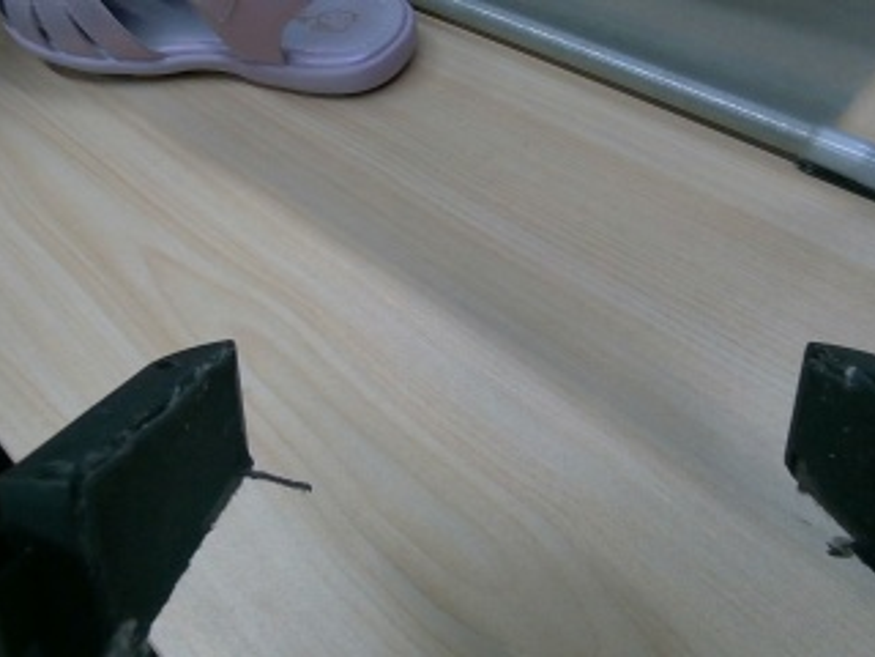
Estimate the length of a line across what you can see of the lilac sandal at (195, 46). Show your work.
Physical size ~ 16.0 cm
Opposite edges: (23, 46), (414, 46)
Apparent size = 414 - 23 = 391 px
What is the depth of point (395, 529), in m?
0.139
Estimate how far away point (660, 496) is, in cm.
13.8
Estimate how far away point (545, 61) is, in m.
0.226
